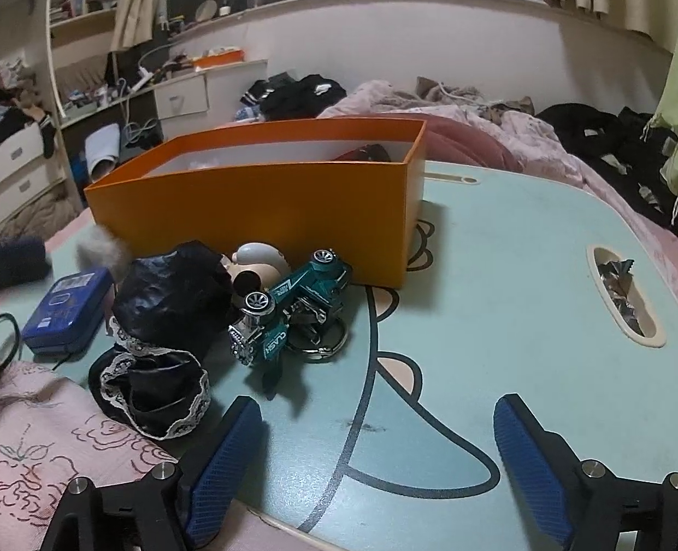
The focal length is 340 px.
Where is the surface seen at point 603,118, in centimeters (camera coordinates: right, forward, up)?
(92.0, 83.8, 60.9)

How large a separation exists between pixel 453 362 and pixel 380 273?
0.061 meters

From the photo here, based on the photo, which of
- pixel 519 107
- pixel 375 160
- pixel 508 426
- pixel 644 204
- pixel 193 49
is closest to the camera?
pixel 508 426

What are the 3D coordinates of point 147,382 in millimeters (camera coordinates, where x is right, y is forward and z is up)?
(-73, 106, -37)

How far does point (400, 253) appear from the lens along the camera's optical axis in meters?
0.162

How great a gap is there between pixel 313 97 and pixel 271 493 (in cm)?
136.8

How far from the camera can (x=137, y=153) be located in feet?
4.797

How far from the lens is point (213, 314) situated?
0.135 meters

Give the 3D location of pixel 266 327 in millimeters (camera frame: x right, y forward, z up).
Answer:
(-28, 126, -19)

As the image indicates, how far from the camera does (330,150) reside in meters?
0.266

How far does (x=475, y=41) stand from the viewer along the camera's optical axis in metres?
0.981

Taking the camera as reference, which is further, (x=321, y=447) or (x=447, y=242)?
(x=447, y=242)

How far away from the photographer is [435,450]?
4.01 inches

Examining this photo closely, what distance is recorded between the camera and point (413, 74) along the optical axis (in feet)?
3.806

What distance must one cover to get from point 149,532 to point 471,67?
1423mm

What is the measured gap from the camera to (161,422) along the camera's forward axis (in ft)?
0.328

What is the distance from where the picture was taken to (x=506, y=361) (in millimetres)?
130

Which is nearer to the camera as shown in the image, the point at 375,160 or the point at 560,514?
the point at 560,514

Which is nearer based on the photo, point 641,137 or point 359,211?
point 359,211

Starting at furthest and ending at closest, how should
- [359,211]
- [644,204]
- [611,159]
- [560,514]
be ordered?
1. [611,159]
2. [644,204]
3. [359,211]
4. [560,514]

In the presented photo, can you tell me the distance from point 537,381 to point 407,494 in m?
0.074

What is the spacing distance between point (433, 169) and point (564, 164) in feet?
1.337

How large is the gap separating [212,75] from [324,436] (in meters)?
1.499
